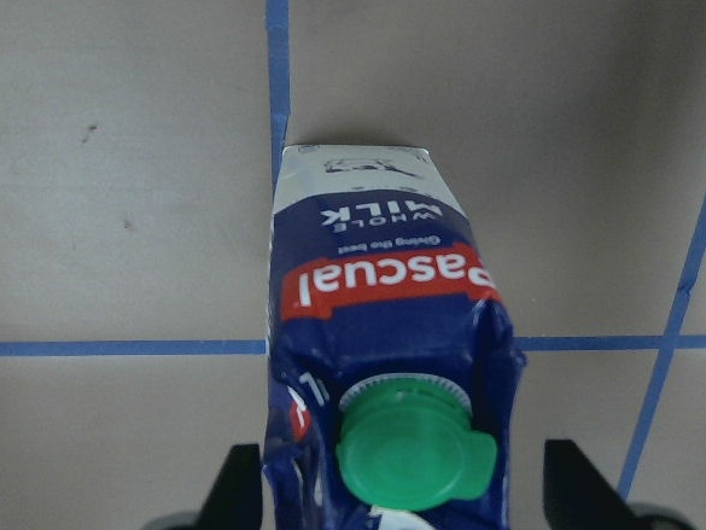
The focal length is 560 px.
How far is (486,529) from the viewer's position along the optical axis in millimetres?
136

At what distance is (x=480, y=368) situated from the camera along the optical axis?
13.2cm

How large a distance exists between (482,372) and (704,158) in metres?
0.246

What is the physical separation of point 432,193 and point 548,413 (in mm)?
240

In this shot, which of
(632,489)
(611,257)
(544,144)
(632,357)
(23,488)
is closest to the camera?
(544,144)

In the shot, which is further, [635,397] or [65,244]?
[635,397]

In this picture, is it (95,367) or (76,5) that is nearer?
(76,5)

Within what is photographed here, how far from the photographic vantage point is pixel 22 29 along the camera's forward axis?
258 millimetres

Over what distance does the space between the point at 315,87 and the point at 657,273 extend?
22.5 centimetres

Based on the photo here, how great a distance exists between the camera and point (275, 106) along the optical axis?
0.278 meters

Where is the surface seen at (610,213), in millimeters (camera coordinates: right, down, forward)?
(143, -29, 311)

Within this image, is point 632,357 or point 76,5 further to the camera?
point 632,357

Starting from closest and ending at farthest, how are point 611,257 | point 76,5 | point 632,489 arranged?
point 76,5, point 611,257, point 632,489

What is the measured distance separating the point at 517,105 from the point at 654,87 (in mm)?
71

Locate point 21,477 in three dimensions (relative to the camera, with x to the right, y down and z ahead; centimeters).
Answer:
(-22.1, 14.1, 37.5)

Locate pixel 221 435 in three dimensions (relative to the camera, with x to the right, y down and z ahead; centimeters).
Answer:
(-8.5, 11.1, 36.7)

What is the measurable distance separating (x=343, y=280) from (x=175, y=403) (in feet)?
0.845

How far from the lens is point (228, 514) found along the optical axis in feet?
0.379

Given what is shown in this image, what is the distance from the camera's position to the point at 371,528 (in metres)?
0.134

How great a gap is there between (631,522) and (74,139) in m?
0.283

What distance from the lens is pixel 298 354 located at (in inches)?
4.97

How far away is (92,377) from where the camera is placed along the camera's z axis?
1.124ft

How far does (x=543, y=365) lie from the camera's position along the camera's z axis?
1.162 feet
